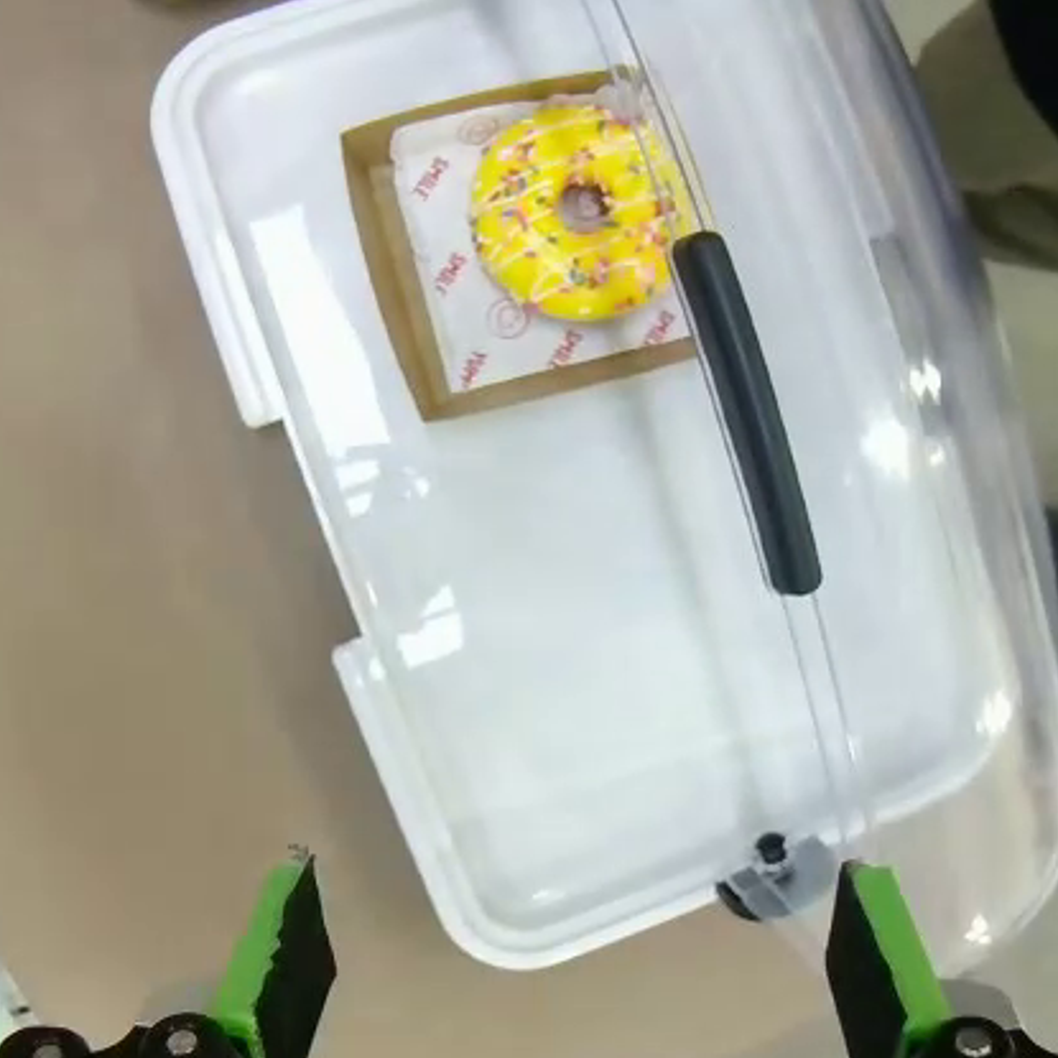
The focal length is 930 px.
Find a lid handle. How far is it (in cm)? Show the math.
Position in the image: (722, 317)
Opposite edges: (695, 232), (804, 594)
Apparent size = √((804 − 695)² + (594 − 232)²) = 378 px
Actual size ≈ 9.3 cm
Distance = focal length × actual size / apparent size = 930 × 9.3 / 378 = 22.9 cm
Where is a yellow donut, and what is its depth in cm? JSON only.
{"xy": [569, 161], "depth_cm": 34.9}
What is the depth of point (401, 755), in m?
0.398
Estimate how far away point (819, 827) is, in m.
0.445
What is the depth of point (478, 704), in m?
0.416
